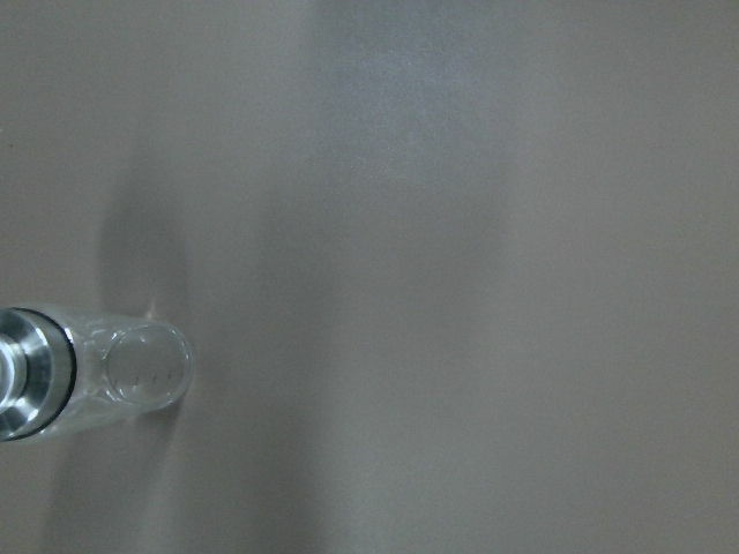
how far is it the spot at (694, 210) to the spot at (206, 245)
Use inches. Format: JSON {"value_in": 14.0}
Depth estimate for the spot at (206, 245), please. Use inches. Format: JSON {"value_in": 14.8}
Checking: how far is the spot at (689, 187) from my camera right now (inches)? Format: JSON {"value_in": 15.5}
Range to the spot at (514, 24) (inches)? Format: JSON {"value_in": 15.8}
Guess how far the spot at (700, 478) is from the lens. Use inches. Format: JSON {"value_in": 14.8}
Q: distance between the spot at (689, 187) and the spot at (443, 330) (inches)? Format: JSON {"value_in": 8.4}
